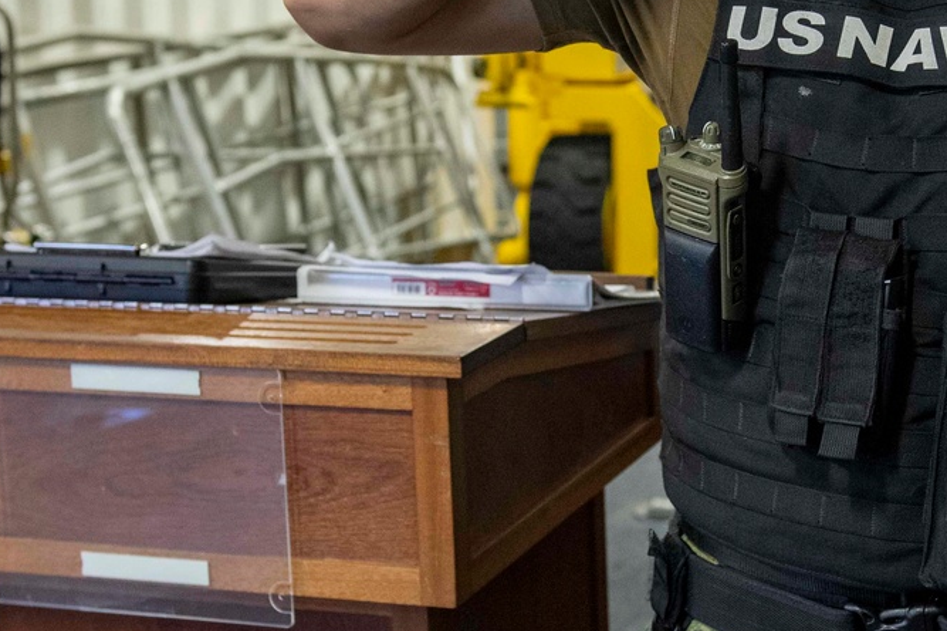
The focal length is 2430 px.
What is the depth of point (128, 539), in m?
2.045
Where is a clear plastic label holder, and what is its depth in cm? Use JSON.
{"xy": [138, 491], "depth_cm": 203.4}
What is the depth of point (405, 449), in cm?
194.5
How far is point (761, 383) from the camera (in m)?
1.897
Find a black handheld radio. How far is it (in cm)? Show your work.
Pixel: (706, 223)
Edges: (702, 347), (729, 40)
Size in the image = √((729 − 702)² + (347 − 40)²) = 308 px
Physical size ≈ 23.7 cm
Distance = focal length × physical size ÷ size in the image = 2430 × 23.7 ÷ 308 = 187.0 cm
